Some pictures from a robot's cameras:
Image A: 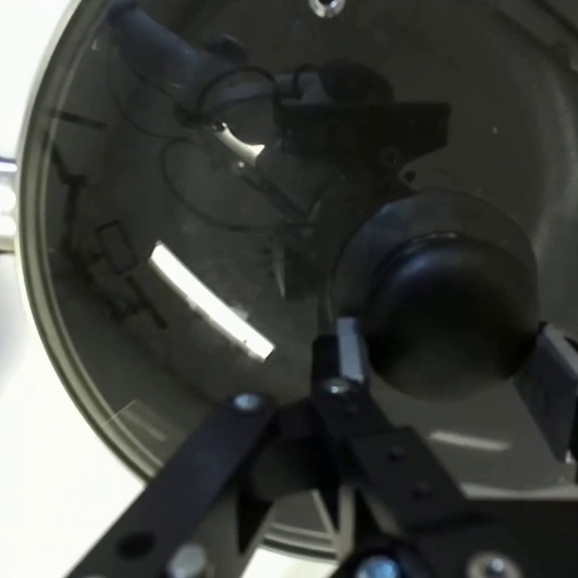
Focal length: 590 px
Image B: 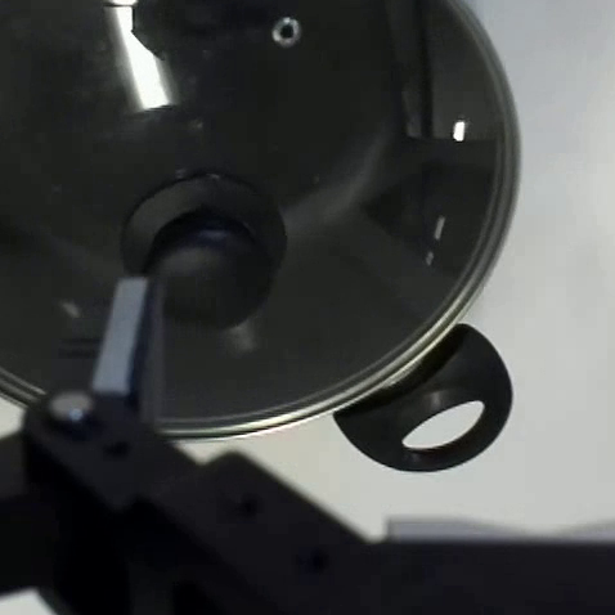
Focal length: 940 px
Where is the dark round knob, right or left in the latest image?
left

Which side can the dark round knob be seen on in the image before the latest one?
right

